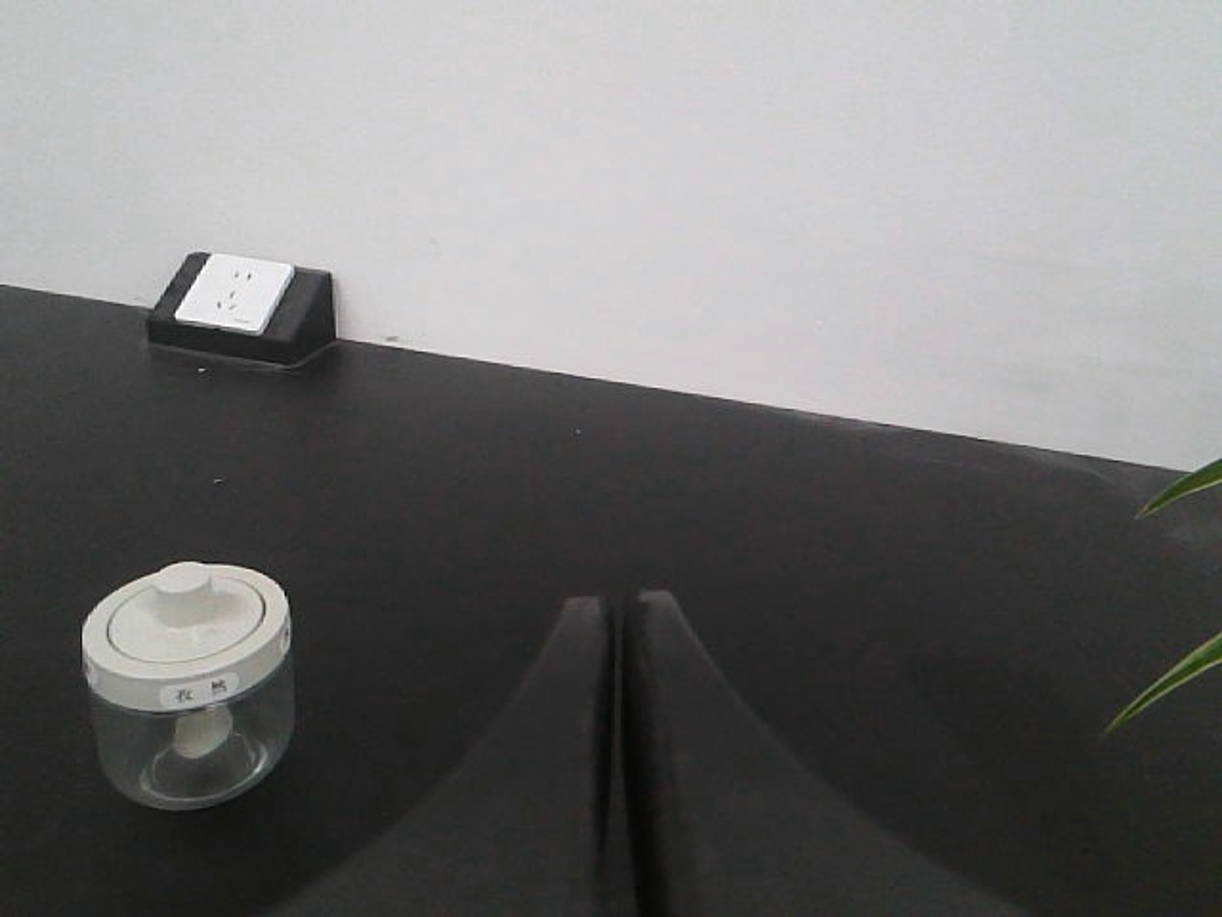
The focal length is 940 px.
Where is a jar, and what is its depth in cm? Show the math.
Location: (189, 682)
Edges: (182, 562), (195, 808)
Size in pixels = √((195 − 182)² + (808 − 562)²) = 246 px
Actual size ≈ 10.5 cm
Distance from the camera = focal length × actual size ÷ size in pixels = 940 × 10.5 ÷ 246 = 40.1 cm
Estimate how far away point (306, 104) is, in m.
0.863
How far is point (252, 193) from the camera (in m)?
0.910
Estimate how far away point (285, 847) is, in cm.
40.4
